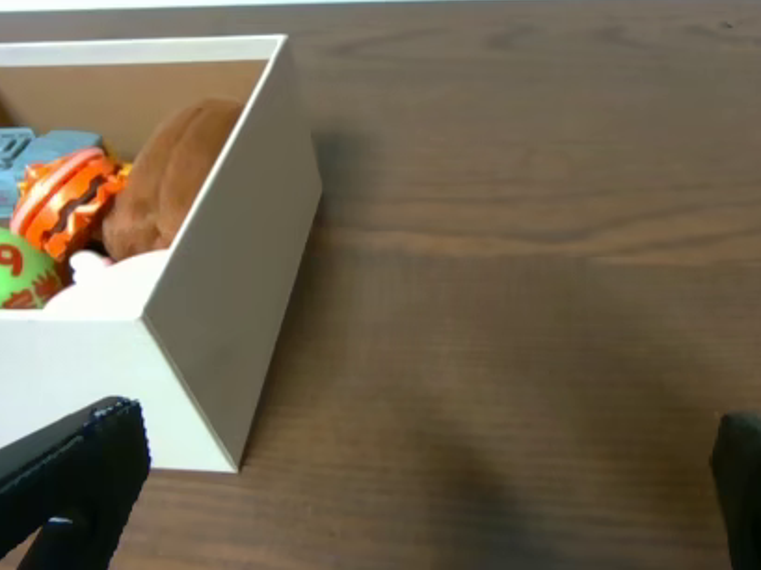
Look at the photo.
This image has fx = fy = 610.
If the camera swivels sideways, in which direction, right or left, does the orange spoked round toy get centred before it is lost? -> Left
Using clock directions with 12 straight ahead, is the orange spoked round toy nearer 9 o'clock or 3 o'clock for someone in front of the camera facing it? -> 3 o'clock
